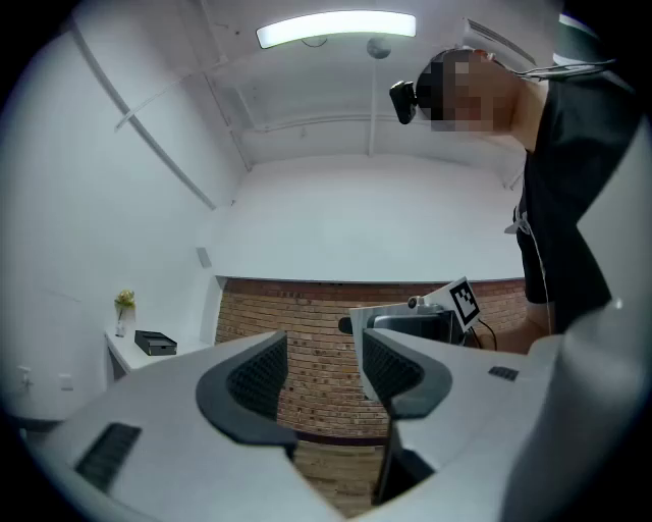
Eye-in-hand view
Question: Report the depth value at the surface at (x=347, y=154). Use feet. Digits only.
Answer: 5.9

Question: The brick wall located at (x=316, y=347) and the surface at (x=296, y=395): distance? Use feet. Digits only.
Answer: 1.5

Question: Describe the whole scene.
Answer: This is a wide-angle view of a mostly white room with a lit ceiling lamp and a brick surface along the lower part of the far wall. A person in dark clothes with a blurred face stands on the right, wearing a black device on their head. Two pale gripper jaws with dark tips reach in from the bottom, and a black tray and a vase of yellow flowers sit on a white surface at the left.

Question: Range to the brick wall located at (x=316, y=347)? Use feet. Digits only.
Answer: 3.8

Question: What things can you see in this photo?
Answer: A person with a device on their head, a ceiling light, white walls, a brick wall, a black tray, yellow flowers in a vase, a black-and-white square marker and the dark-tipped gripper jaws.

